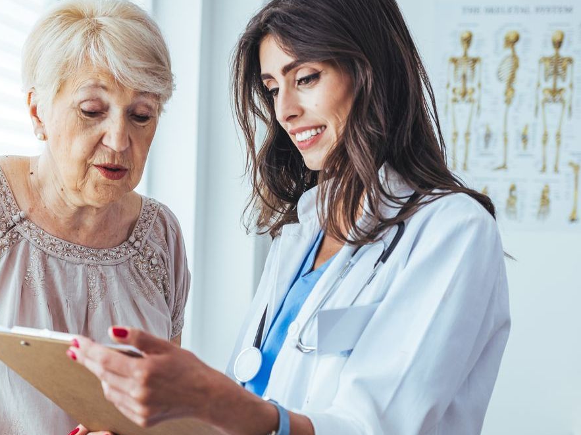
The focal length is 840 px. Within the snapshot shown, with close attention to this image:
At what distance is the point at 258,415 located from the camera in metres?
0.88

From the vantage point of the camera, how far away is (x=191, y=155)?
3177 mm

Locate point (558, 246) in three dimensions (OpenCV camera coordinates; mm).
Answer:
(985, 109, 3273)

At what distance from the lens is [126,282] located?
1404 mm

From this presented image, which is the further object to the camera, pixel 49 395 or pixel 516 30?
pixel 516 30

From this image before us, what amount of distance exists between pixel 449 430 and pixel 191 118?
2.22 meters

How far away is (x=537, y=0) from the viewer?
10.8 feet

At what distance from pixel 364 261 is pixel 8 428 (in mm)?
587

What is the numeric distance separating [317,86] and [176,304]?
51 cm

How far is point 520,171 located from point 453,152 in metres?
0.26

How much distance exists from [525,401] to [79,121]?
8.10 feet

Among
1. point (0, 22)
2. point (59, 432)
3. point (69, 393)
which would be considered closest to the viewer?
point (69, 393)

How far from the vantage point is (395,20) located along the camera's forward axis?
1.31m

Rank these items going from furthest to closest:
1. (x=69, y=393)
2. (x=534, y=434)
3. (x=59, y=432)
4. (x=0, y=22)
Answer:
1. (x=534, y=434)
2. (x=0, y=22)
3. (x=59, y=432)
4. (x=69, y=393)

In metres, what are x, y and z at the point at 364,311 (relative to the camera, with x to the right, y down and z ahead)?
(0.09, 0.12, 1.10)

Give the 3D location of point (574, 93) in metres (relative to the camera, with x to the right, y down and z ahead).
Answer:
(1.04, -0.46, 3.25)

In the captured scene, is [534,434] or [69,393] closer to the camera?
[69,393]

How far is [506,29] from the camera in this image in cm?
329

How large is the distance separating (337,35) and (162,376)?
0.67 meters

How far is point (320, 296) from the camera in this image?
122 cm

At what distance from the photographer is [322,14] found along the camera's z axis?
1.28 meters

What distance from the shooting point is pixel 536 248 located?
328 cm

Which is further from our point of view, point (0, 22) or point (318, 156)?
point (0, 22)
